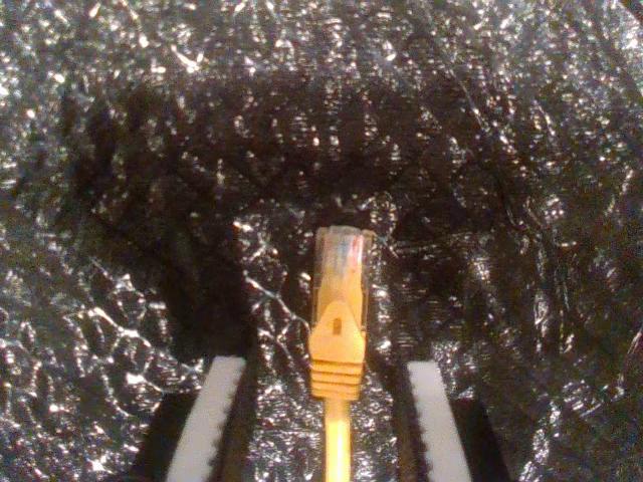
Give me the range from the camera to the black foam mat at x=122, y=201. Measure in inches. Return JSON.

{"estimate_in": 4.9}

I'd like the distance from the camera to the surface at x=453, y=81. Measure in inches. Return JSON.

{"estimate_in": 4.9}

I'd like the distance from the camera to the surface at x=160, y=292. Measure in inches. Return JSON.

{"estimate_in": 5.3}

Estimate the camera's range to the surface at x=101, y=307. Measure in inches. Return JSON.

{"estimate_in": 5.2}

